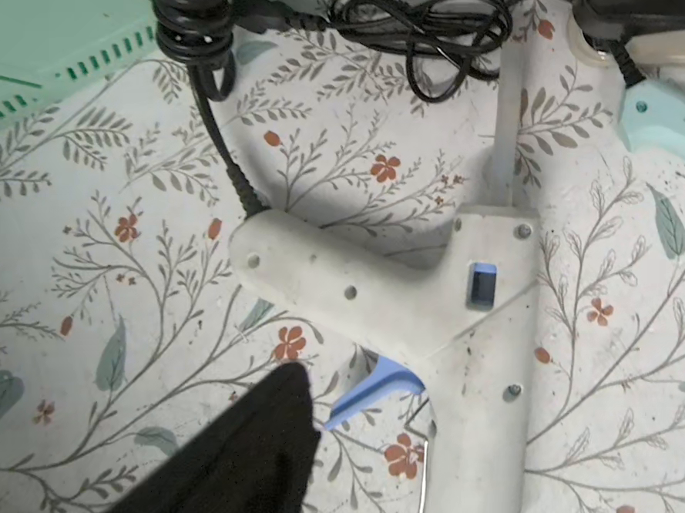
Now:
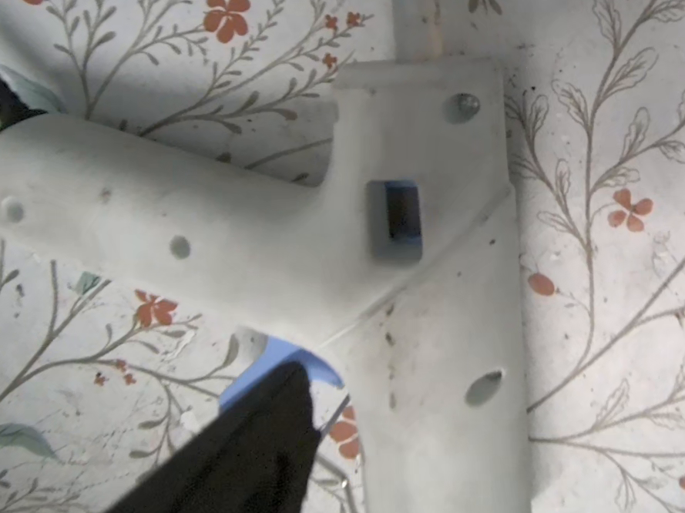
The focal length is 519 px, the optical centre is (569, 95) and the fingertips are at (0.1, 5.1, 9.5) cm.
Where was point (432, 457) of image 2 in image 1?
[480, 428]
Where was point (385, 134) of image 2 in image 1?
[485, 238]
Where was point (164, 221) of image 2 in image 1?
[345, 276]
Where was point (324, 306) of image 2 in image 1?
[431, 333]
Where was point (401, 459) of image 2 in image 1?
[461, 428]
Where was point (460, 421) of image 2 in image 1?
[497, 409]
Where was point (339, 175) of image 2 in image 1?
[454, 258]
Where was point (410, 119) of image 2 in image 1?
[498, 232]
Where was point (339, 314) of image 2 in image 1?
[439, 337]
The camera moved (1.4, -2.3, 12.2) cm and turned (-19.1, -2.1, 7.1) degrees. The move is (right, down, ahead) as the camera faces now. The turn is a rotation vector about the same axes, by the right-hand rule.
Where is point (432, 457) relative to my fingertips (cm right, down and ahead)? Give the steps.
Same point in image 1: (480, 428)
Lens distortion: small
Without the rotation = (480, 428) rotated by (19.1, 2.1, -7.1) degrees = (536, 226)
Parallax in y = 226 − 457 = -231 px
Pixels from centre = 226 − 95 = 131 px
Depth = (focal length × move down − pixels from centre × move ahead) ÷ parallax = (519 × (-2.3) − 131 × 12.2) ÷ (-231) = (-1193.7 − 1598.2) ÷ (-231) = -2791.9 ÷ (-231) = 12.1 cm
Right of the camera ≈ -3.2 cm
Down from the camera ≈ 7.9 cm
From the fingertips = (right, down, depth) − fingertips = (-3.2, 7.9, 12.1) − (0.1, 5.1, 9.5) = (-3.3, 2.8, 2.6) cm
Would the fingertips close on that exact spot? no
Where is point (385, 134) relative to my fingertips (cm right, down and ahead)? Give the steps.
Same point in image 1: (485, 238)
Lens distortion: small
Without the rotation = (485, 238) rotated by (19.1, 2.1, -7.1) degrees = (514, 69)
Parallax in x = 514 − 385 = 129 px
Pixels from centre = 514 − 569 = -55 px
Depth = (focal length × move right − pixels from centre × move ahead) ÷ parallax = (519 × 1.4 − (-55) × 12.2) ÷ 129 = (726.6 − (-671)) ÷ 129 = 1397.6 ÷ 129 = 10.8 cm
Right of the camera = (x − centre x) × depth ÷ focal length = (385 − 569) × 10.8 ÷ 519 = -3.8 cm
Down from the camera = (y − centre y) × depth ÷ focal length = (134 − 95) × 10.8 ÷ 519 = 0.8 cm
From the fingertips = (right, down, depth) − fingertips = (-3.8, 0.8, 10.8) − (0.1, 5.1, 9.5) = (-3.9, -4.3, 1.3) cm
Would the fingertips close on that exact spot? no
